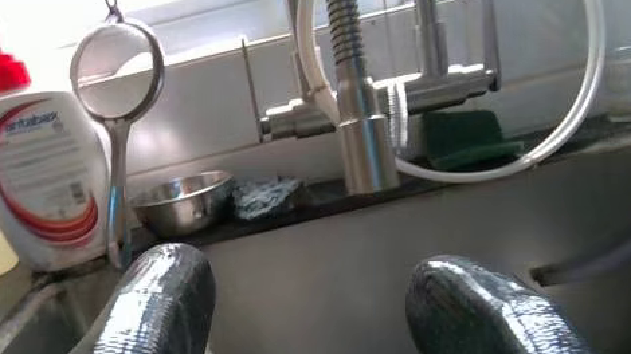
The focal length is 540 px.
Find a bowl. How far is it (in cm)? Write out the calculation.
Position in the image: (185, 205)
Edge pixels: (141, 222), (232, 187)
Size in pixels = √((232 − 141)² + (222 − 187)²) = 97 px
Actual size ≈ 7.6 cm
Distance = focal length × actual size ÷ size in pixels = 540 × 7.6 ÷ 97 = 42.3 cm
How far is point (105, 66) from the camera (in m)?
0.42
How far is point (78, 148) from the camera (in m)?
0.40
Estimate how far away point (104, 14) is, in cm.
43.6
